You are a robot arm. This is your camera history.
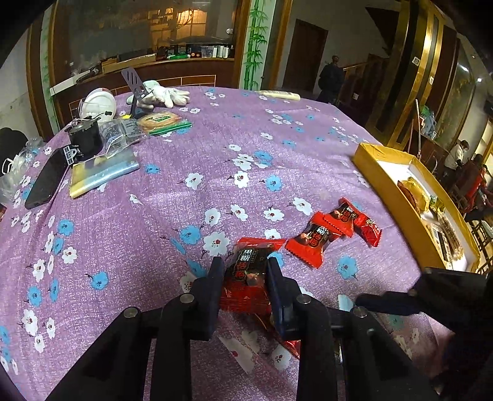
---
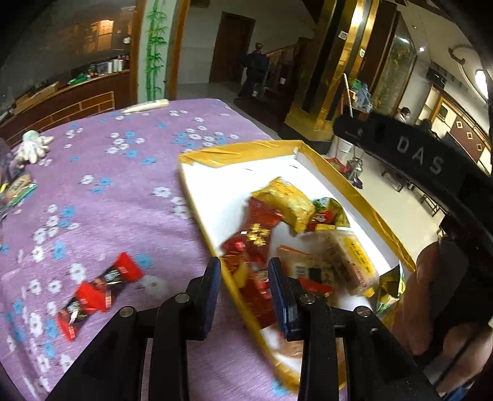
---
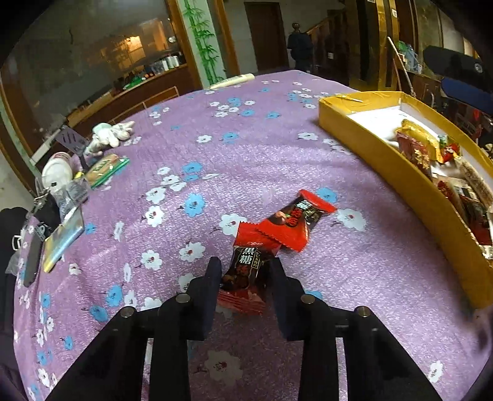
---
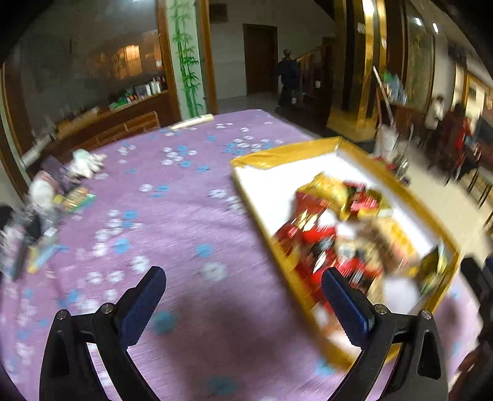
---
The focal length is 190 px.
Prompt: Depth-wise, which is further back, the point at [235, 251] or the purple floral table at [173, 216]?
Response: the purple floral table at [173, 216]

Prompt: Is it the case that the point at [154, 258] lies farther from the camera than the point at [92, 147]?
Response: no

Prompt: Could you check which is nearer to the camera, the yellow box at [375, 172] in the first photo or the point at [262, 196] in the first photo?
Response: the point at [262, 196] in the first photo

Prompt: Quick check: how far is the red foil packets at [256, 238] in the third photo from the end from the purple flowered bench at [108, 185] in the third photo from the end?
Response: 23.4 centimeters

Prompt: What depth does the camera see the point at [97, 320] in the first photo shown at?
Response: 9.8 centimeters

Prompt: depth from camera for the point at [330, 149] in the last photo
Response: 33.7 centimeters

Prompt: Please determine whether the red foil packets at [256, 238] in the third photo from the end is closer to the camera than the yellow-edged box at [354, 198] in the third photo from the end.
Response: yes

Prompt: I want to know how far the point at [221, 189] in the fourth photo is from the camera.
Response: 30.7 centimeters

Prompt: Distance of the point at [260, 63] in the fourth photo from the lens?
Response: 358.0 centimeters

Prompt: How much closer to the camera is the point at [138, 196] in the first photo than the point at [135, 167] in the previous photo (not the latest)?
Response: 6.6 centimeters

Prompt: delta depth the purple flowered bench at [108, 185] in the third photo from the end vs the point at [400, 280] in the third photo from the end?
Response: 8.7 centimeters

